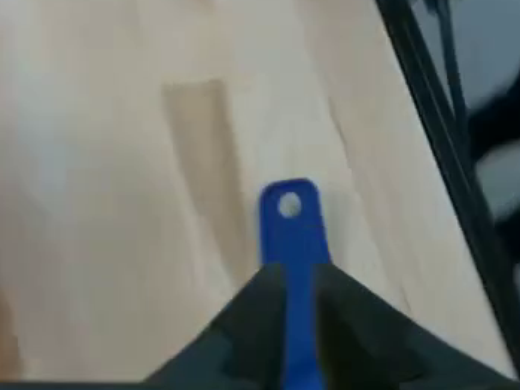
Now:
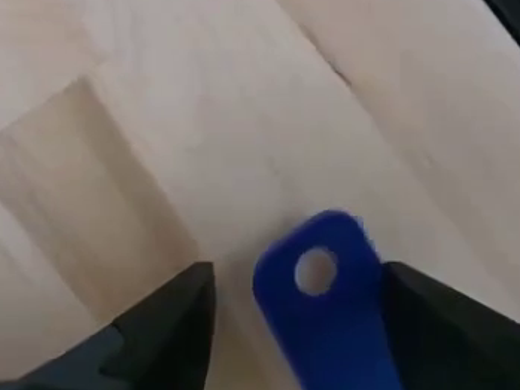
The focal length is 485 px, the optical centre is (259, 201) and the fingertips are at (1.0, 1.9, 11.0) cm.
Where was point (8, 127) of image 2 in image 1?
[183, 85]
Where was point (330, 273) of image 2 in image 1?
[296, 209]
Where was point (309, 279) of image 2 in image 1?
[285, 209]
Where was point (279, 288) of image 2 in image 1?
[270, 207]
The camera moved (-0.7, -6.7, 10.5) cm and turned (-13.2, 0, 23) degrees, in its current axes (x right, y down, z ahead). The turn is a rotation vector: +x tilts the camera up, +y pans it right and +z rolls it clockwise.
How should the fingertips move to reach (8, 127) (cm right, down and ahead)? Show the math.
Match in image 1: (183, 85)
Lens distortion: small
With the camera's turn undone = (183, 85) rotated by (13.2, 0, -23) degrees = (111, 5)
Disparity in y = 5 − 127 = -122 px
Pixels from centre = 5 − 201 = -196 px
Depth = (focal length × move down − pixels from centre × move ahead) / disparity = (485 × (-6.7) − (-196) × 10.5) / (-122) = (-3249.5 − (-2058)) / (-122) = -1191.5 / (-122) = 9.8 cm
Right of the camera = (x − centre x) × depth / focal length = (8 − 259) × 9.8 / 485 = -5.1 cm
Down from the camera = (y − centre y) × depth / focal length = (127 − 201) × 9.8 / 485 = -1.5 cm
From the fingertips = (right, down, depth) − fingertips = (-5.1, -1.5, 9.8) − (1.0, 1.9, 11.0) = (-6.1, -3.4, -1.2) cm
Would closing now pinch that exact spot? no
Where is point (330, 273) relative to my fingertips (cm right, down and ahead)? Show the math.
Match in image 1: (296, 209)
Lens distortion: small
With the camera's turn undone = (296, 209) rotated by (13.2, 0, -23) degrees = (275, 83)
Disparity in y = 83 − 273 = -190 px
Pixels from centre = 83 − 201 = -118 px
Depth = (focal length × move down − pixels from centre × move ahead) / disparity = (485 × (-6.7) − (-118) × 10.5) / (-190) = (-3249.5 − (-1239)) / (-190) = -2010.5 / (-190) = 10.6 cm
Right of the camera = (x − centre x) × depth / focal length = (330 − 259) × 10.6 / 485 = 1.6 cm
Down from the camera = (y − centre y) × depth / focal length = (273 − 201) × 10.6 / 485 = 1.6 cm
From the fingertips = (right, down, depth) − fingertips = (1.6, 1.6, 10.6) − (1.0, 1.9, 11.0) = (0.6, -0.3, -0.4) cm
Would closing now pinch that exact spot? yes
